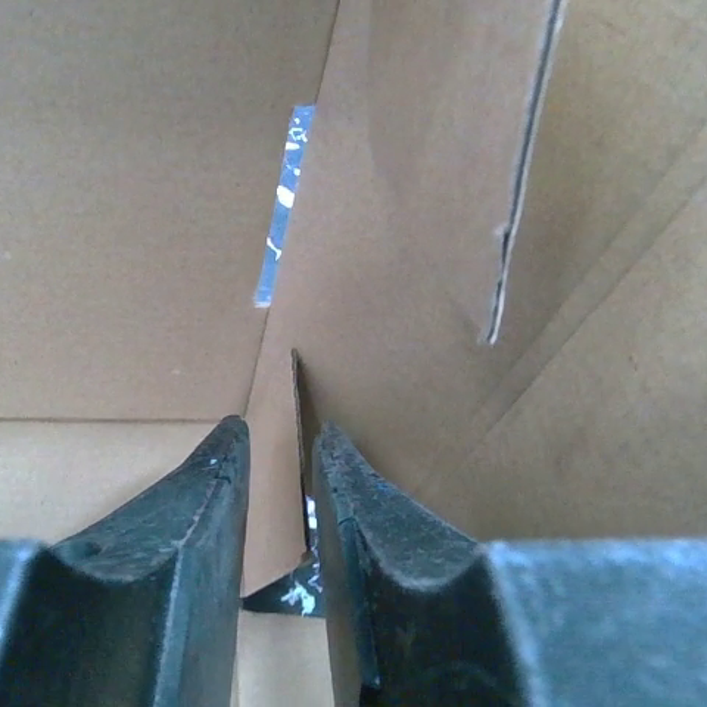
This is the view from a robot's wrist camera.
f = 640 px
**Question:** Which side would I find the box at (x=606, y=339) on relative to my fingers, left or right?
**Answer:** right

